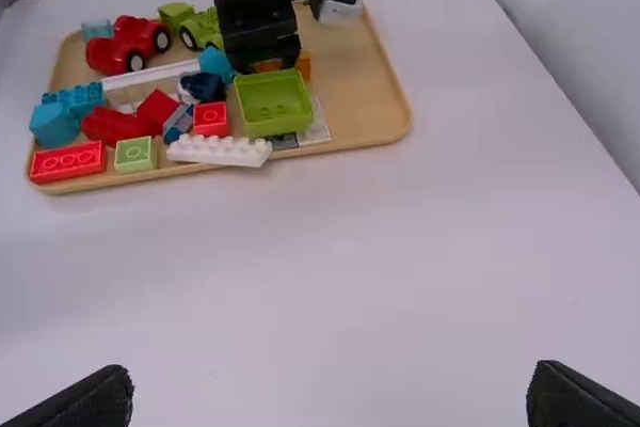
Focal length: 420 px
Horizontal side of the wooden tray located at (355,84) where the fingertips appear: left
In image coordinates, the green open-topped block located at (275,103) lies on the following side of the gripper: left.
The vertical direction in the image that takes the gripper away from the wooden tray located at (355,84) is down.
